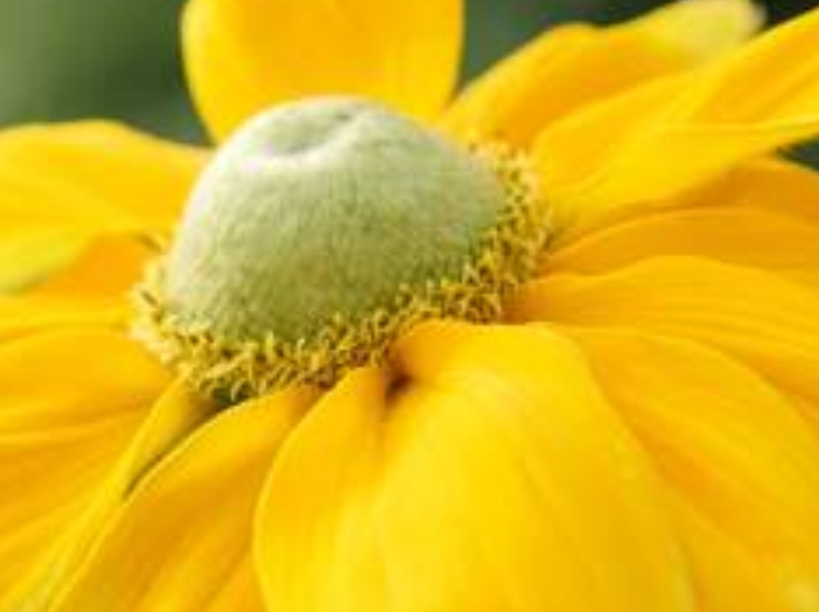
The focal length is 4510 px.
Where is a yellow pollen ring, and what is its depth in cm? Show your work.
Position in the image: (362, 330)
Edges: (173, 372), (547, 236)
Apparent size = √((547 − 173)² + (372 − 236)²) = 398 px
True size ≈ 2.2 cm
Distance from the camera = focal length × true size ÷ apparent size = 4510 × 2.2 ÷ 398 = 24.9 cm
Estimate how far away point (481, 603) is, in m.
0.21
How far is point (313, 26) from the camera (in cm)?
27.7
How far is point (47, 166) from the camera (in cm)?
28.1
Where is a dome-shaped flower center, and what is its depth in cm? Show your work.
Position in the image: (334, 246)
Edges: (138, 316), (530, 176)
Apparent size = √((530 − 138)² + (316 − 176)²) = 416 px
True size ≈ 2.3 cm
Distance from the camera = focal length × true size ÷ apparent size = 4510 × 2.3 ÷ 416 = 24.9 cm
